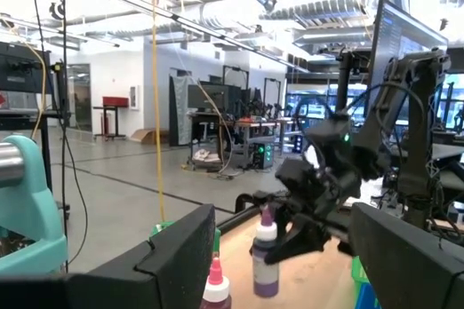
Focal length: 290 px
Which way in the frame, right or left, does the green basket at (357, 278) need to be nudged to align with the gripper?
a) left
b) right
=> a
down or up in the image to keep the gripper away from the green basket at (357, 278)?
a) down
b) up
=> b
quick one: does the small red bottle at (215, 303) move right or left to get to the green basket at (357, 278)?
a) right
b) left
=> a
